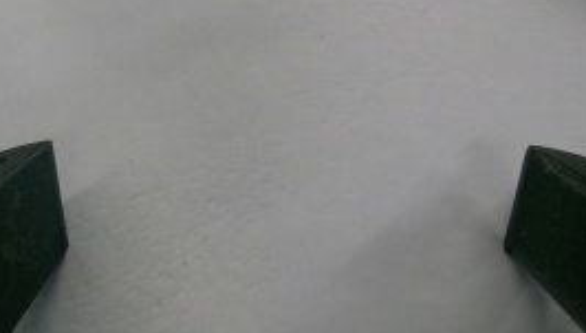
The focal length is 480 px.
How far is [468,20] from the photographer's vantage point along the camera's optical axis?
13.1cm

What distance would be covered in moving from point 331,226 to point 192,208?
3.0 centimetres

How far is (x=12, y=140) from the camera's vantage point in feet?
0.337

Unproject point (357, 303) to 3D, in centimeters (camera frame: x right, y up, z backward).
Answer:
(1.3, -2.7, -9.5)

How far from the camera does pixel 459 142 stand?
0.114 meters

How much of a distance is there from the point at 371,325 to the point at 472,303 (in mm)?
21

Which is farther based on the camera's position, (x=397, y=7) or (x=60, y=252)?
(x=397, y=7)

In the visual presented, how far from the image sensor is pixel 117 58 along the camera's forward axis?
4.52 inches

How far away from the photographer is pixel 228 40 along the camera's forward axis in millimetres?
120

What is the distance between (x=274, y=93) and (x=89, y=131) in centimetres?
4.4

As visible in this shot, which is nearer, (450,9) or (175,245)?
(175,245)

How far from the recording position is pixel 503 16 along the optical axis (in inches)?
5.23

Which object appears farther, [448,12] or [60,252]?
[448,12]

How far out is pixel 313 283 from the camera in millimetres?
96

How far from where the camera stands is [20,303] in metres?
0.071

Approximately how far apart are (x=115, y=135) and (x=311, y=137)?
4.5cm

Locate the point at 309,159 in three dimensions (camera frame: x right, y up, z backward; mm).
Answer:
(3, 1, -108)

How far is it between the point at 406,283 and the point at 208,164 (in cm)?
4.9

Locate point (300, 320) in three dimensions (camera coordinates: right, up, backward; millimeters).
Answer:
(1, -30, -93)

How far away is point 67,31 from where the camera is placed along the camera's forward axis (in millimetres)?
117
